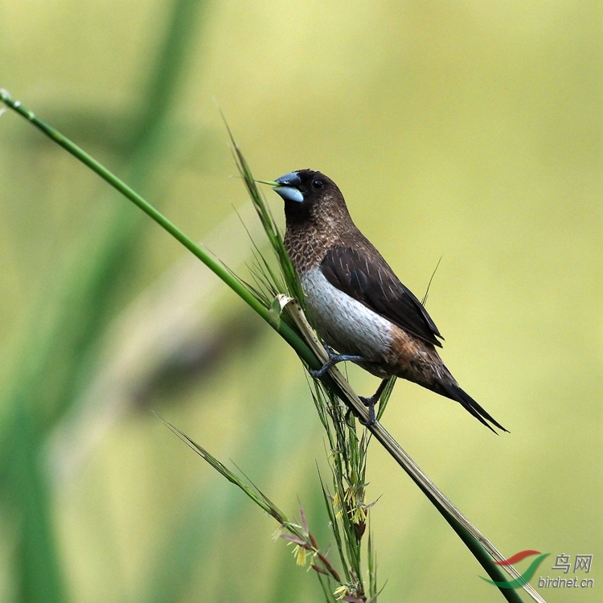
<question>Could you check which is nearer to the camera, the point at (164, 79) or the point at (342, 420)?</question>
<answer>point at (342, 420)</answer>
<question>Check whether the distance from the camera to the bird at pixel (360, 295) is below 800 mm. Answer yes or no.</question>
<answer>Yes.</answer>
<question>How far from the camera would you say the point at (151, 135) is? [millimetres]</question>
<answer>481</answer>
